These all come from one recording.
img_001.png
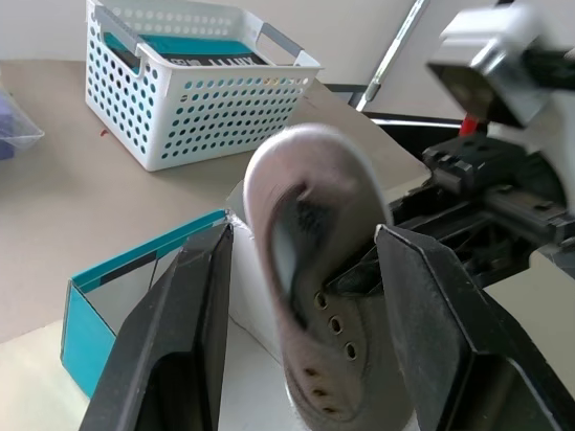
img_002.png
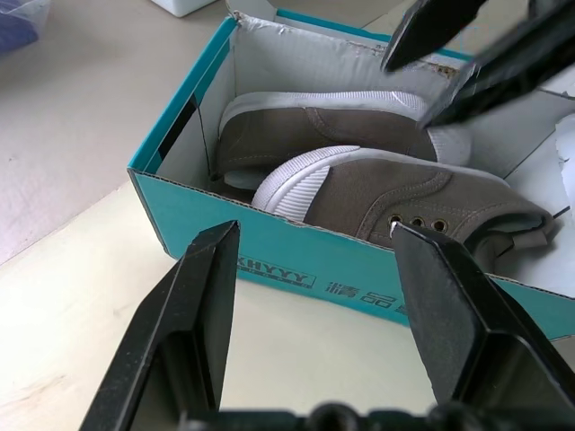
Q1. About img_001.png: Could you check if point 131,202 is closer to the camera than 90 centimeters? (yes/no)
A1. yes

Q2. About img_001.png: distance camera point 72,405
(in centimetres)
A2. roughly 25.7 centimeters

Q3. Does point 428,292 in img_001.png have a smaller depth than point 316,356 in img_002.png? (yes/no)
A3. yes

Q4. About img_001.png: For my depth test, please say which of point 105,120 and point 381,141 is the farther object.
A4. point 381,141

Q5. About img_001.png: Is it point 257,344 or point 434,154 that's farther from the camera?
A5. point 257,344

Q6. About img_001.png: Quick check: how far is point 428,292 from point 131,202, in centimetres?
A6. roughly 39.0 centimeters

